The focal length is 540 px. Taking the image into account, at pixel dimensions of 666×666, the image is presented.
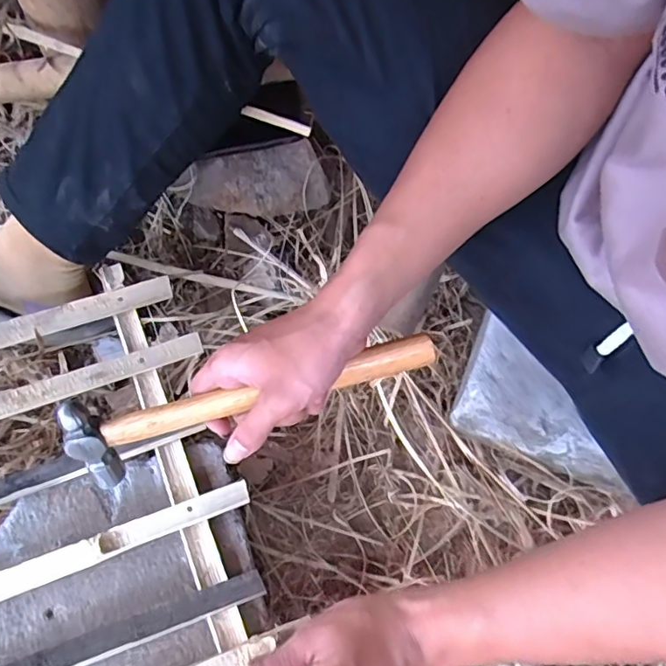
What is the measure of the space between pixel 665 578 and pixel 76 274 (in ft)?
1.745

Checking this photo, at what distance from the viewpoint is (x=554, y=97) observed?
32.8cm

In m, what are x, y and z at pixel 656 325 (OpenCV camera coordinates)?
(0.164, -0.004, 0.291)

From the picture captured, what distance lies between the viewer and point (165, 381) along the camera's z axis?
0.535 metres

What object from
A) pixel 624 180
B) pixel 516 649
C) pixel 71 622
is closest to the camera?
pixel 624 180

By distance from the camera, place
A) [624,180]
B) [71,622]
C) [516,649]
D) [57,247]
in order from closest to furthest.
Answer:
[624,180] → [516,649] → [71,622] → [57,247]

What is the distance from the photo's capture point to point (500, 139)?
1.097 ft

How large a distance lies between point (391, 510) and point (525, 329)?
0.754 ft

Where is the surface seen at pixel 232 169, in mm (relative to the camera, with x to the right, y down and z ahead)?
(-117, -188, 612)

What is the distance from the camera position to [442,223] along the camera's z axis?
13.66 inches

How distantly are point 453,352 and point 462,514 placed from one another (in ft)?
0.567

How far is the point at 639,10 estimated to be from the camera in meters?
0.281

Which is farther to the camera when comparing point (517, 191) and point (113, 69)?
point (113, 69)

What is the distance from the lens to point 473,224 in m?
0.359

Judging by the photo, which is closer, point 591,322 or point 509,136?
point 509,136

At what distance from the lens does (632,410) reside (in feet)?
1.252

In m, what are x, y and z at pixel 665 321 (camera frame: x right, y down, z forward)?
(0.166, -0.006, 0.287)

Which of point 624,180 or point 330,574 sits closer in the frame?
point 624,180

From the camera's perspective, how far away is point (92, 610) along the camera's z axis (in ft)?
1.294

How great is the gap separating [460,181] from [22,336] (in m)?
0.410

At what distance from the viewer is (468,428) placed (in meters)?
0.560

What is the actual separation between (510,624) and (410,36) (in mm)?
384

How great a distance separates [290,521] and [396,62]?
1.361 feet
